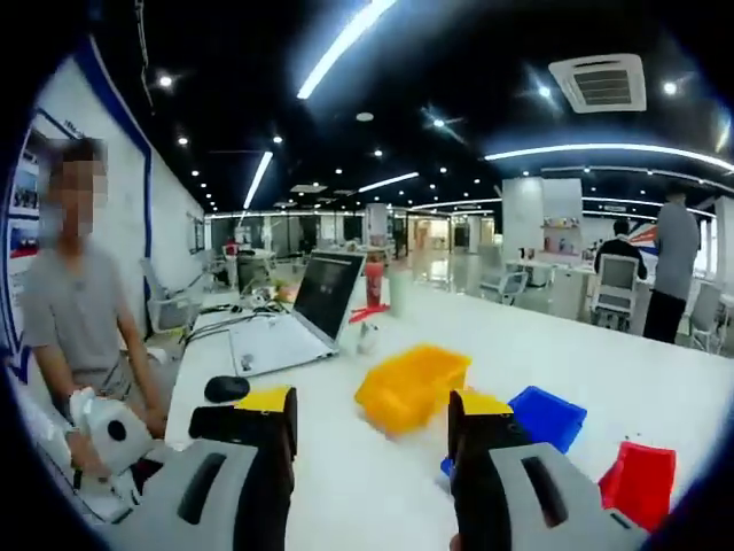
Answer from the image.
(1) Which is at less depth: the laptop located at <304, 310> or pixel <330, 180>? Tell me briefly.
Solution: The laptop located at <304, 310> is nearer the lens.
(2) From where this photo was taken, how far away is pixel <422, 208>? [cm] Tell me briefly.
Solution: It's roughly 481.5 cm from the lens.
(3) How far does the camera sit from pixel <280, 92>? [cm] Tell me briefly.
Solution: Estimated at 200.9 cm.
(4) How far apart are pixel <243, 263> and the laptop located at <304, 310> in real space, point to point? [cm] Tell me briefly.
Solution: 54.4 cm
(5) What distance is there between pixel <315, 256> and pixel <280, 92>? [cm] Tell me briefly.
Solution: My estimate is 250.5 cm.
